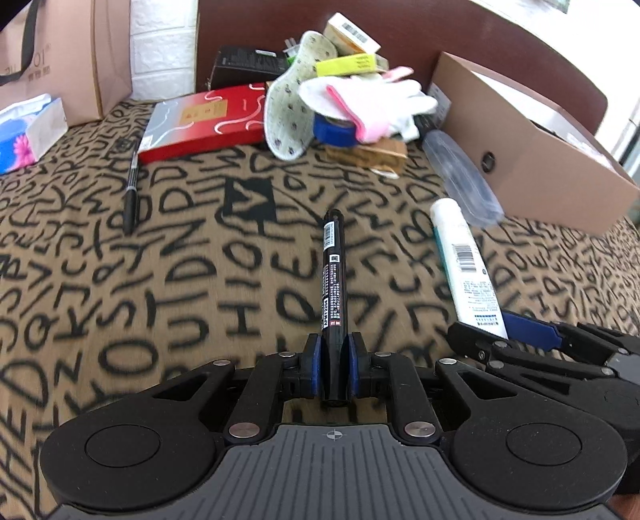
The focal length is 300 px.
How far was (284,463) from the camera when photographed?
1.94 inches

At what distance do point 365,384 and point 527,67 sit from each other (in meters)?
0.606

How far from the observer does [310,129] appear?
304 millimetres

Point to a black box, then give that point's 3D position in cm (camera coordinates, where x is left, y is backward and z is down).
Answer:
(244, 68), at (10.4, -28.6, -24.3)

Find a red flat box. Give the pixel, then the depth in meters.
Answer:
(204,120), 0.257 meters

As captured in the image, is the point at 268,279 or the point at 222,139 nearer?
the point at 268,279

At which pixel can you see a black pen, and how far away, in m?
(130, 199), 0.203 m

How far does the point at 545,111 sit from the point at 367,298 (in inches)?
22.55

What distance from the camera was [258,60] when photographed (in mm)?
310

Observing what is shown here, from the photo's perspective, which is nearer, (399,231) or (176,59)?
(399,231)

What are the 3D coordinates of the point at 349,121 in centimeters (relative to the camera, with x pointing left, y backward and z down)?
(-1.7, -25.4, -14.1)

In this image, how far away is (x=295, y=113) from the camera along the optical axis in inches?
11.18

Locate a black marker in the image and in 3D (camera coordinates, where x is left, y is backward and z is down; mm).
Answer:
[333,280], at (-1, -176, 5)

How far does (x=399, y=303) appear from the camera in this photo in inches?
7.67

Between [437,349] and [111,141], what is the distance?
1.320 ft

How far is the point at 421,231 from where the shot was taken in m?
0.248

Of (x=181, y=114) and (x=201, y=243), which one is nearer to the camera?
(x=201, y=243)

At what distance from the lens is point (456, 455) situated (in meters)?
0.049

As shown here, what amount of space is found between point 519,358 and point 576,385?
32 mm

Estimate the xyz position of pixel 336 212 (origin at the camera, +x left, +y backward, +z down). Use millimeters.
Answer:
(-3, -217, -43)

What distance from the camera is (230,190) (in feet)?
0.776

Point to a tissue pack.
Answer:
[27, 131]
